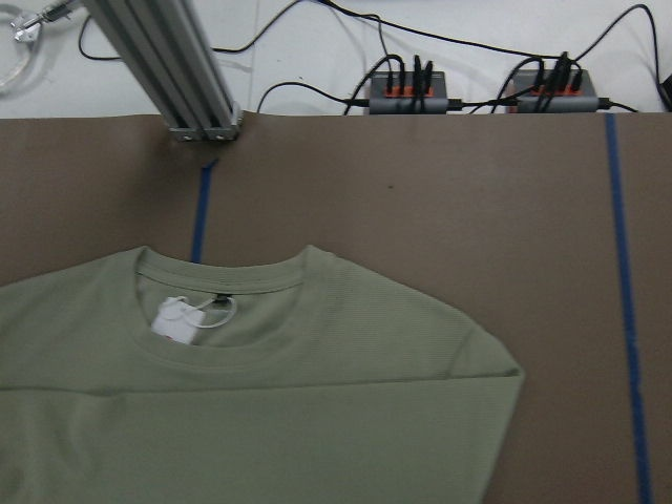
true distance the spot at pixel (287, 311) to the spot at pixel (329, 58): 0.368m
the spot at pixel (443, 273) observed depth: 0.450m
measured distance the spot at pixel (329, 479) to the spot at pixel (443, 273): 0.205m
foreground pick, the spot at pixel (171, 203) vs the spot at pixel (447, 424): The spot at pixel (447, 424)
range to the spot at pixel (287, 311): 0.448m
